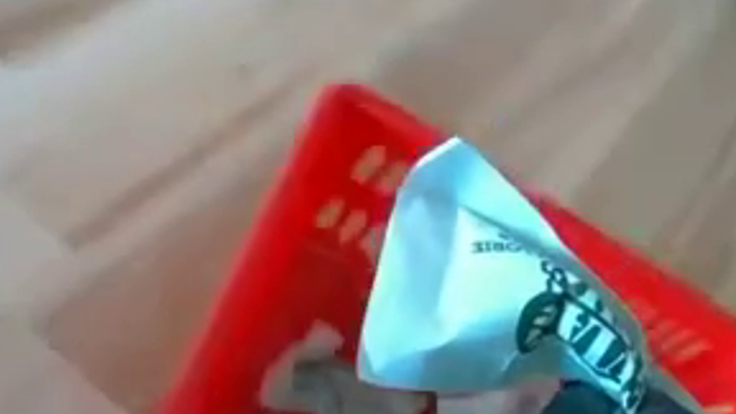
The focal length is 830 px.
### Less than 8 inches from the camera: is that where the crumpled green-and-white wrapper located at (463, 292) is? Yes or no?
yes

### Less than 28 inches from the camera: is that where point (361, 52) is? Yes or no?
yes

### Less than 3.5 inches from the camera: is that where point (19, 313) is? Yes or no?
no

### Less than 20 inches from the camera: is that where point (658, 231) is? Yes or no?
yes

